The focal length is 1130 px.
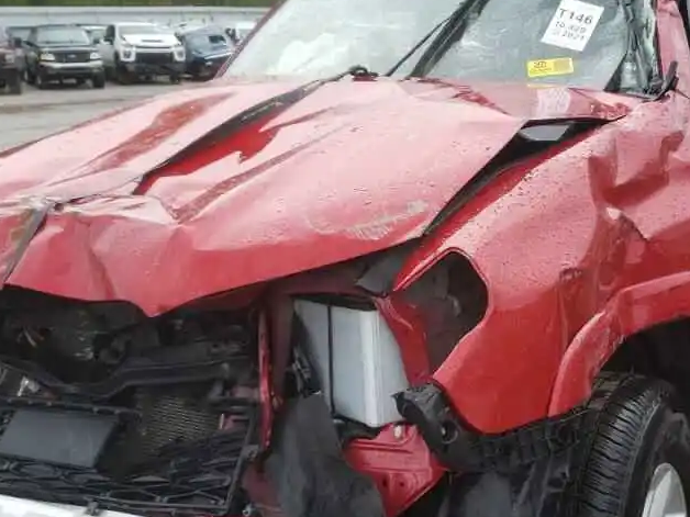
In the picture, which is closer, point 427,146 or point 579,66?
point 427,146

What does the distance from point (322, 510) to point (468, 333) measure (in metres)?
0.42

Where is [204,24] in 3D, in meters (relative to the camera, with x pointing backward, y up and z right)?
(-38.75, 7.81, -4.65)

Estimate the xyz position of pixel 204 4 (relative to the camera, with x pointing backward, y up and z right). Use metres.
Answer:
(-48.53, 10.60, -5.81)

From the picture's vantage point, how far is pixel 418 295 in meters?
2.11

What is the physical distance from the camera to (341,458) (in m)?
2.09

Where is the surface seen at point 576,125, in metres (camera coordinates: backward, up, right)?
(-2.51, 0.30, 0.52)

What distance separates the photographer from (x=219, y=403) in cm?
223

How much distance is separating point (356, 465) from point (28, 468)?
657 mm

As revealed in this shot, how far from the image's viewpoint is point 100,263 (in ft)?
6.98

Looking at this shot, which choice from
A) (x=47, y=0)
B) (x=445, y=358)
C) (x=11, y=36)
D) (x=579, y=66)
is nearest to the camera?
(x=445, y=358)

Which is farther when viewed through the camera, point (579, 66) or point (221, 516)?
point (579, 66)

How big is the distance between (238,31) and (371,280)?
33.8m

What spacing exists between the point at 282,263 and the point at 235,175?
39 cm

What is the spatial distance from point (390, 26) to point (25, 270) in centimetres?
176

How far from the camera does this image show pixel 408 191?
2.18 meters

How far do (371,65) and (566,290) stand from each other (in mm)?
1508

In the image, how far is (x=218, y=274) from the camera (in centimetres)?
205

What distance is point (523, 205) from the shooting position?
219 cm

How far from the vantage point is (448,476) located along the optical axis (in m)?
2.16

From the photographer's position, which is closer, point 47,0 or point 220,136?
point 220,136

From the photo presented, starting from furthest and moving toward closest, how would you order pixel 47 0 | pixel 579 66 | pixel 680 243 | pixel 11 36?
pixel 47 0
pixel 11 36
pixel 579 66
pixel 680 243

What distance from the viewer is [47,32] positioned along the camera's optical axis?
30205mm
